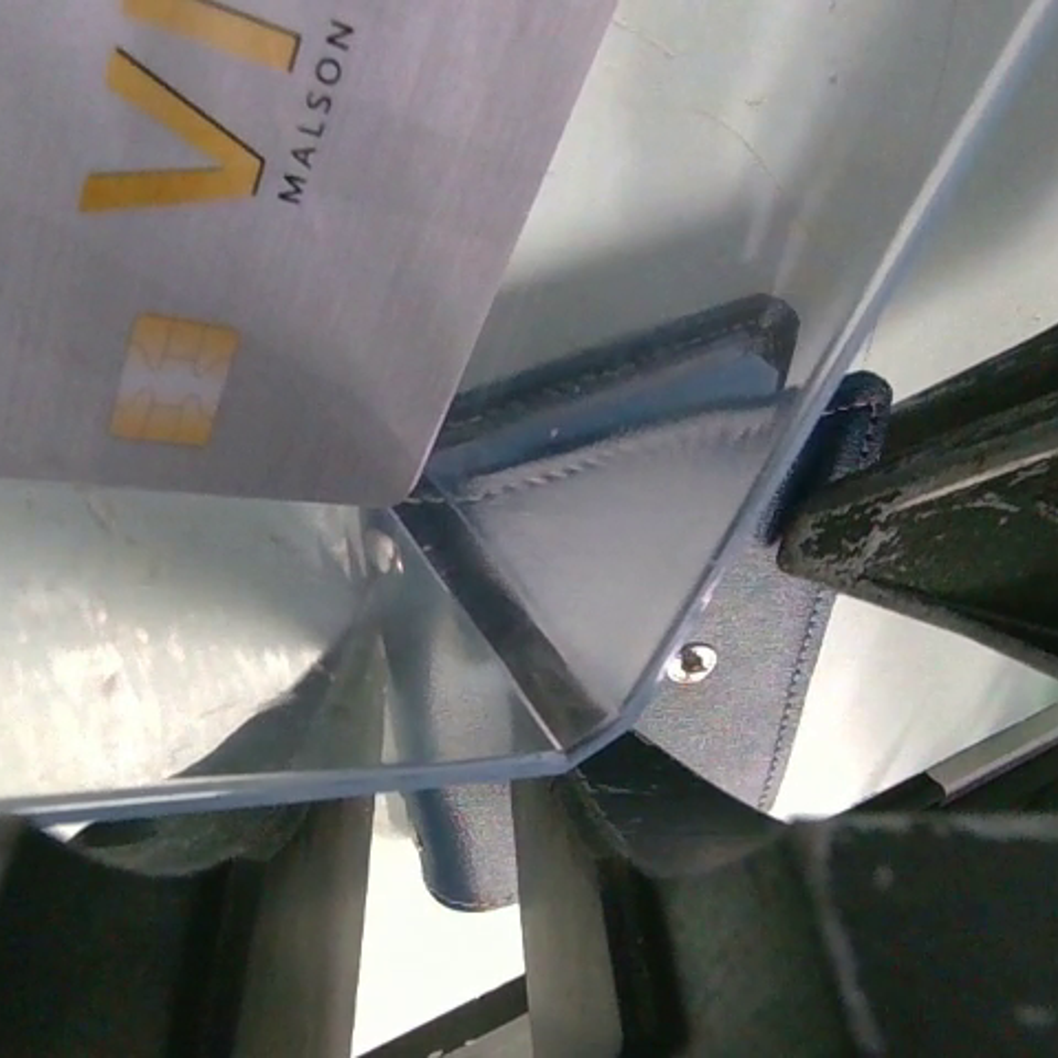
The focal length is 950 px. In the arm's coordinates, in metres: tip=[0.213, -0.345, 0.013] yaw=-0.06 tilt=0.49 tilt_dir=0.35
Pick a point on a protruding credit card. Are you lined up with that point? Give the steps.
Protruding credit card: pixel (150, 210)
Where the gripper would land: (420, 627)
Offset right in the image ≈ -0.032 m
Offset up in the image ≈ 0.079 m
Image right, in the arm's axes = (cos(yaw), sin(yaw)) = (cos(-0.06), sin(-0.06)) = (0.998, -0.060)
Image up, in the arm's axes = (-sin(yaw), cos(yaw)) = (0.060, 0.998)
Move = offset right × image right + offset up × image up = -0.032 × (0.998, -0.060) + 0.079 × (0.060, 0.998) = (-0.027, 0.081) m
Goal = tip + move = (0.213, -0.345) + (-0.027, 0.081) = (0.186, -0.264) m
Length of the move = √((-0.027)² + 0.081²) = 0.085 m
Lined up (within 0.02 m)? 0.085 ≥ 0.02, so no
